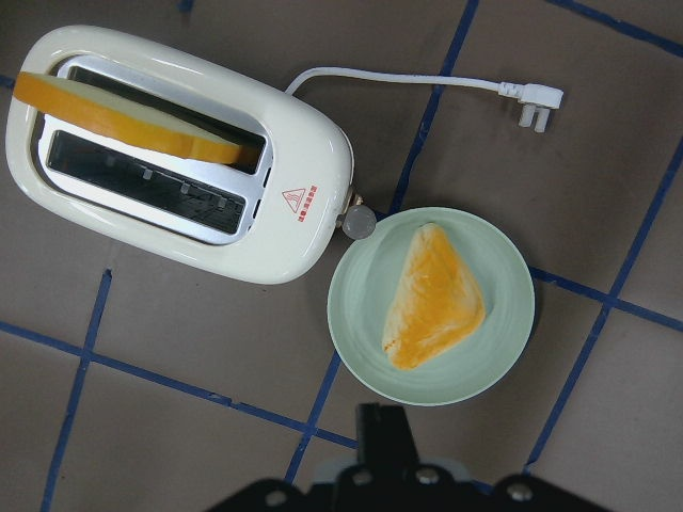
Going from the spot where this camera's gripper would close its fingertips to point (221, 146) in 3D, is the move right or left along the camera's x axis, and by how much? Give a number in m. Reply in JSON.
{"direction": "left", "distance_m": 0.087}

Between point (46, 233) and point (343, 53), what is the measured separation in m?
0.341

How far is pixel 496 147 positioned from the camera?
471 millimetres

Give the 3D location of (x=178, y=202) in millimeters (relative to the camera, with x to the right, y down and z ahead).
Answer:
(-128, -39, 375)

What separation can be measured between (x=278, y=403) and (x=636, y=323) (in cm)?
38.1

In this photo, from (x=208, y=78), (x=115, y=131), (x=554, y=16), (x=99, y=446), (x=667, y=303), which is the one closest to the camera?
(x=115, y=131)

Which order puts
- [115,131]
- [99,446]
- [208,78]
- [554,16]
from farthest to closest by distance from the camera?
[99,446]
[554,16]
[208,78]
[115,131]

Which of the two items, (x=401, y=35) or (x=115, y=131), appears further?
(x=401, y=35)

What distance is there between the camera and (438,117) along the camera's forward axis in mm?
466

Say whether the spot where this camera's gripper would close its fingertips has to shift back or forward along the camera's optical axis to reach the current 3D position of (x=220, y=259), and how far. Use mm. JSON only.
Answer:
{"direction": "forward", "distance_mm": 171}

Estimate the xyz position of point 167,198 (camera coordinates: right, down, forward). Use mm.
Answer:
(-135, -40, 369)

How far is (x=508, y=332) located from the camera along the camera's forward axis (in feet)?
1.614

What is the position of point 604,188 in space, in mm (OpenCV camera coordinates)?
(249, -63, 478)

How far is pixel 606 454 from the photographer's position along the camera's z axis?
0.532 meters

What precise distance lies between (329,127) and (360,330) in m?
0.240

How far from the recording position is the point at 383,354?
0.503 m

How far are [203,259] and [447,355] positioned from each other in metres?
0.282

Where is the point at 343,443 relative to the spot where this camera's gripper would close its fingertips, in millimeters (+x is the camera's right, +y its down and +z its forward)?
(-16, 145, 372)

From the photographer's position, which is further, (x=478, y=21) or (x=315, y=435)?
(x=315, y=435)

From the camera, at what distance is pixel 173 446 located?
0.534m

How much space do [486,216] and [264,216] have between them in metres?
0.249

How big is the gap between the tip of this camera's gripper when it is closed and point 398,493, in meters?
0.052

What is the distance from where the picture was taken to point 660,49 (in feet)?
1.487

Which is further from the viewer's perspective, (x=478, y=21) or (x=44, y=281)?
(x=44, y=281)

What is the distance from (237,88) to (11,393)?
44.1cm

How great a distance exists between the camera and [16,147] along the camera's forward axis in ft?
1.039

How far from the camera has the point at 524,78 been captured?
458 millimetres
